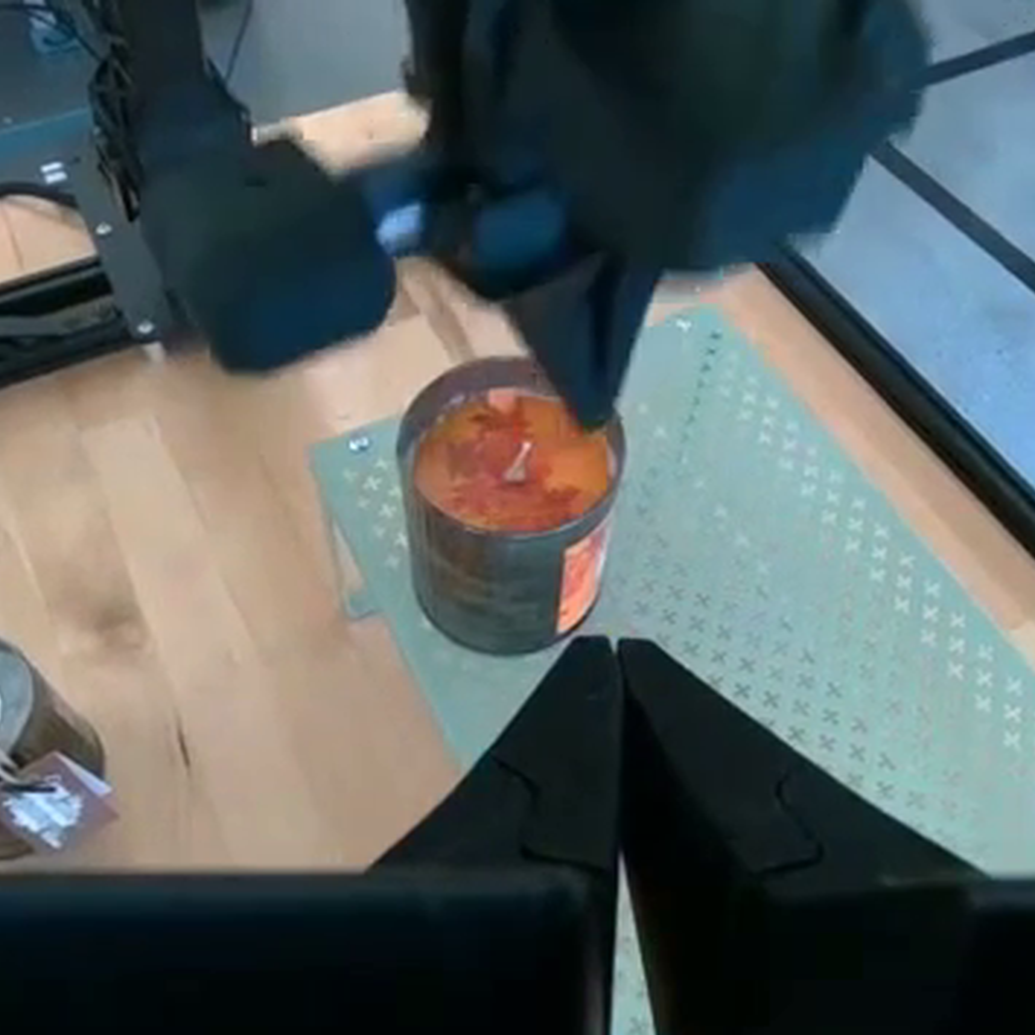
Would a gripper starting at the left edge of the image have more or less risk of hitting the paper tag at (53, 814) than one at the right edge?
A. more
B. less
A.

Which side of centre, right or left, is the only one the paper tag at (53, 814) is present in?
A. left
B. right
A.

